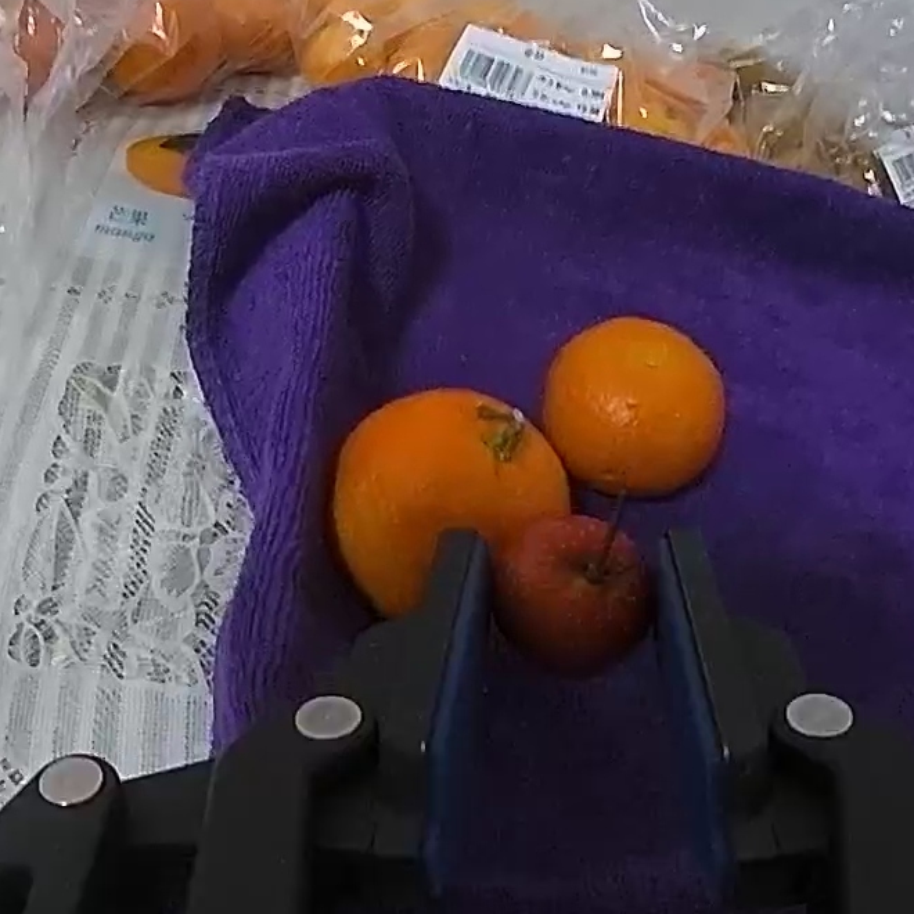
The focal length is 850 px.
Side to side, the width of the small orange located at (632,393) is about 40 millimeters.
The picture puts the small red apple located at (569,593) at a depth of 107 millimeters.
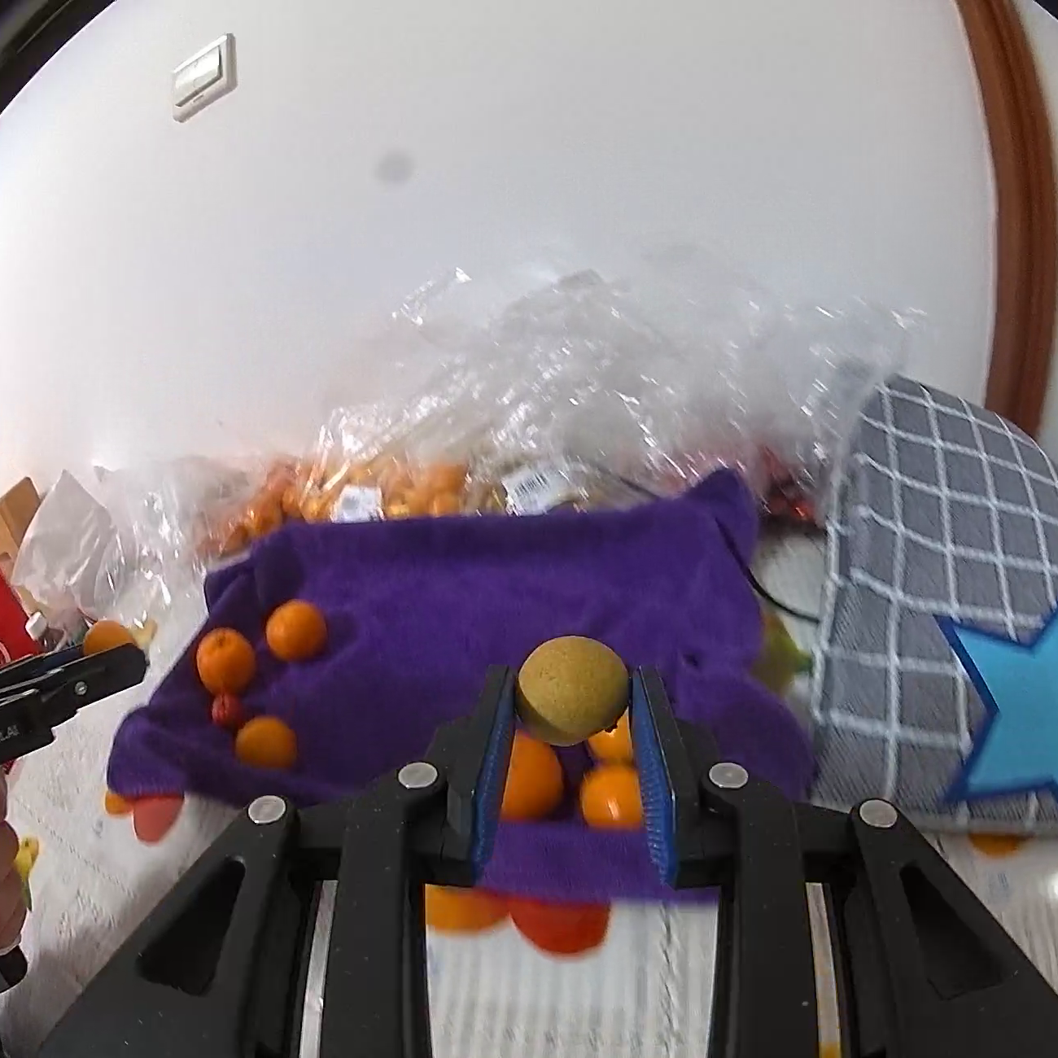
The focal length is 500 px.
Side to side, the width of the yellow-green fruit located at (573,681) is about 25 millimeters.
The picture puts the orange located at (298,626) at a depth of 276 millimeters.
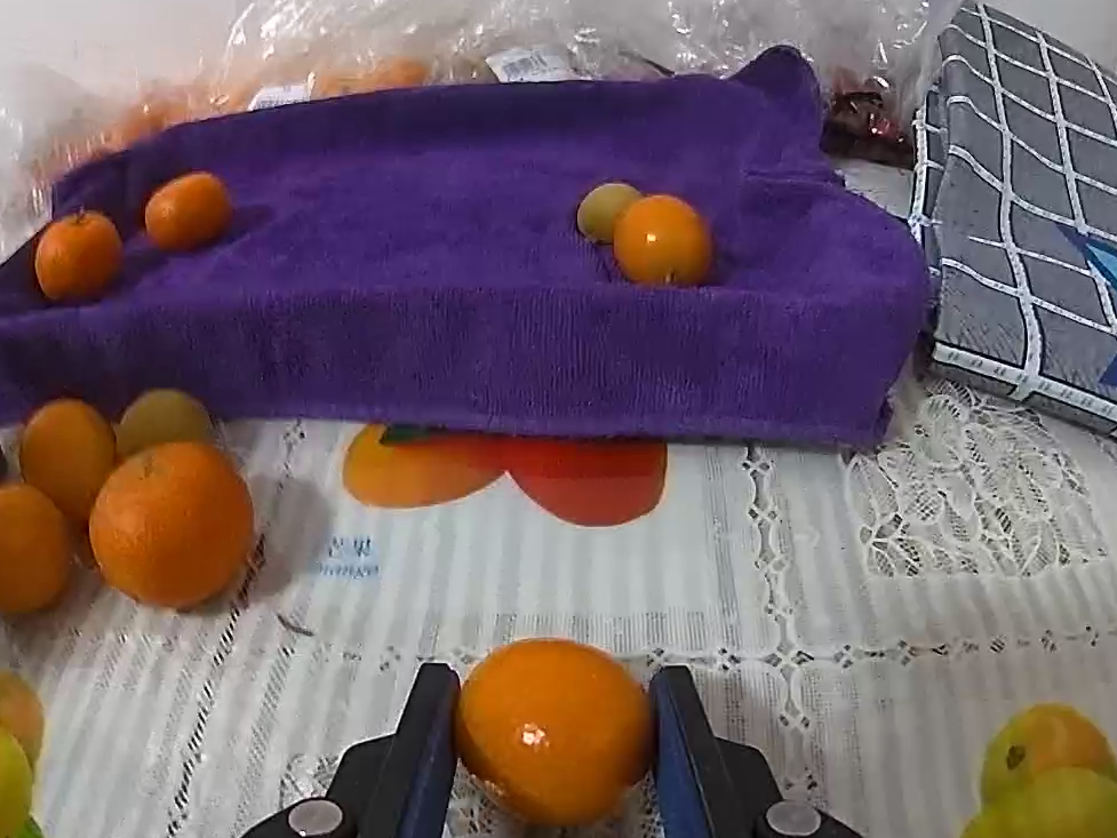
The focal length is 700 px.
Side to side, the width of the orange located at (555,727) is about 30 millimeters.
The picture puts the yellowish fruit located at (1076,825) at a depth of 104 millimeters.
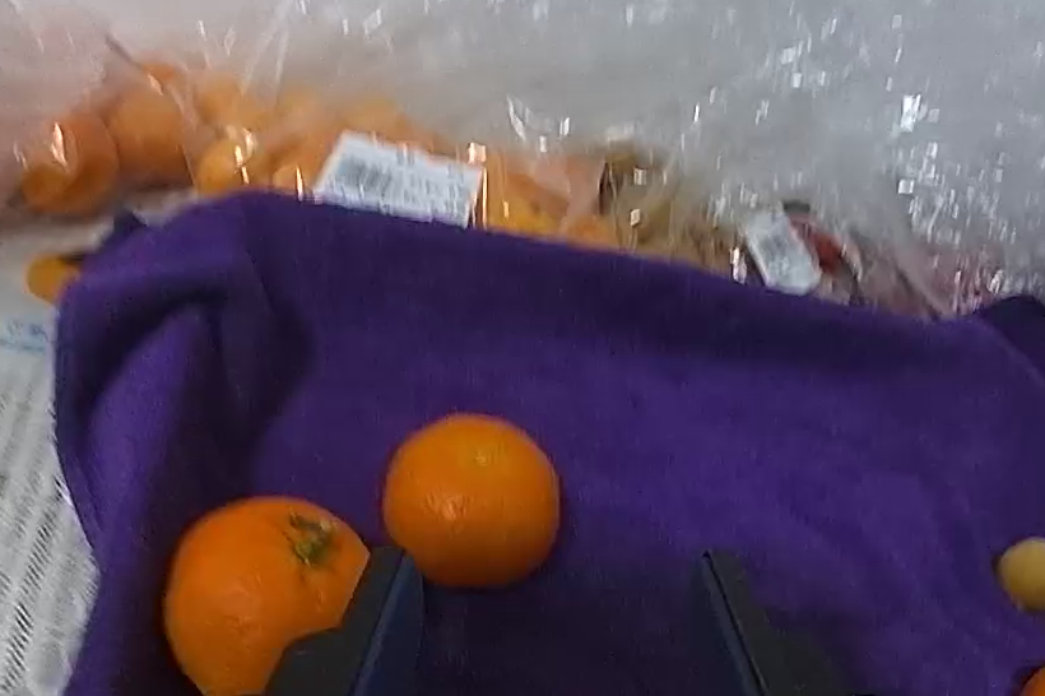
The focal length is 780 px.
Side to side, the width of the smooth round orange citrus fruit located at (472,495) is about 40 millimeters.
The picture puts the purple terry towel at a depth of 186 millimeters.
